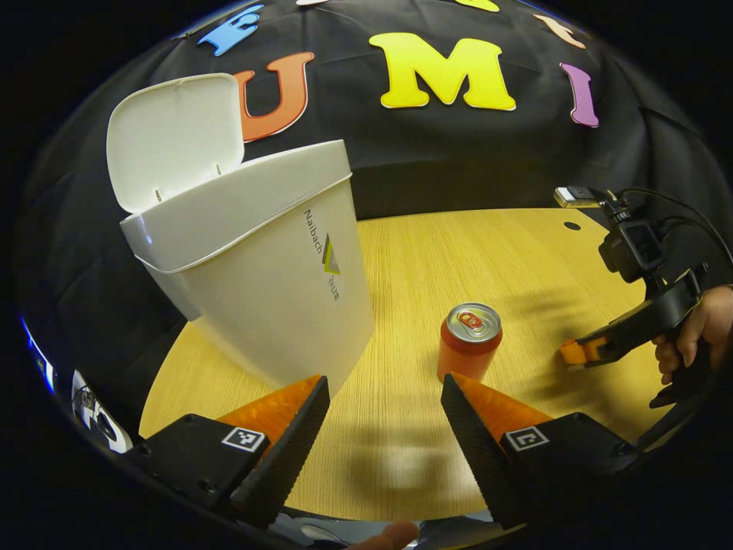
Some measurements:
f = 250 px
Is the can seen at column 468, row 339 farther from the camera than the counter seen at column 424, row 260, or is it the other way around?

the counter

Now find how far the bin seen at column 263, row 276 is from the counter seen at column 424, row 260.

roughly 0.368 m

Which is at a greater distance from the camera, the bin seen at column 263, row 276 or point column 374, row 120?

point column 374, row 120

